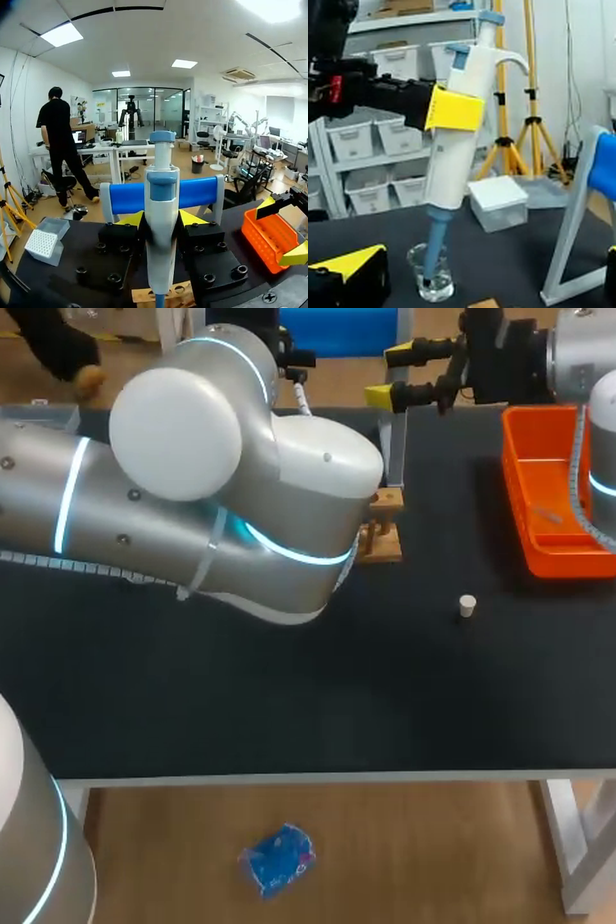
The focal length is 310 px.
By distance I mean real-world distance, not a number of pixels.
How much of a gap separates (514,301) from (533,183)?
392 mm

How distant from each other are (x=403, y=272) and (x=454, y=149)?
41.6cm

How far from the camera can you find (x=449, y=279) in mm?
480

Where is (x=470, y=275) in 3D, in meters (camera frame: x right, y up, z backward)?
(0.012, -0.217, -0.523)

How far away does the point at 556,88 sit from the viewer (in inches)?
100.54

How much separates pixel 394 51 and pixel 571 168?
1.78 metres

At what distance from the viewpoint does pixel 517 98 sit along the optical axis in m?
2.48

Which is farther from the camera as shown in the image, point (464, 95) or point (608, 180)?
point (608, 180)

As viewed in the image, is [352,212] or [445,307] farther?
[352,212]

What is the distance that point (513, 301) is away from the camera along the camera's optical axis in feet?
1.47

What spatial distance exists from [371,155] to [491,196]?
55.44 inches

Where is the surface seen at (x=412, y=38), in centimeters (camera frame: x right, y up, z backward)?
(-38.1, 84.2, -214.3)

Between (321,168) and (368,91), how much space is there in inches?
74.42

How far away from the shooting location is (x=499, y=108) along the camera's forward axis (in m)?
1.88

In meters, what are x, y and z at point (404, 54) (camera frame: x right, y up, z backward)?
(-0.349, 0.586, -1.754)

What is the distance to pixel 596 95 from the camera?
8.814 ft

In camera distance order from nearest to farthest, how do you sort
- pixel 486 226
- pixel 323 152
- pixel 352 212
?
pixel 486 226, pixel 323 152, pixel 352 212

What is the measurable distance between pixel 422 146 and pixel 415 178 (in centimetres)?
24.4

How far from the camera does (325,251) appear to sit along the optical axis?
0.63 meters

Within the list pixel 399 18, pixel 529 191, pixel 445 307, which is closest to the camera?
pixel 445 307

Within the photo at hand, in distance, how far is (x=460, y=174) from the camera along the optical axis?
226 mm

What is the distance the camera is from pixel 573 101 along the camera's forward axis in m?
2.65

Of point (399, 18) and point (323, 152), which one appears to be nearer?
point (399, 18)
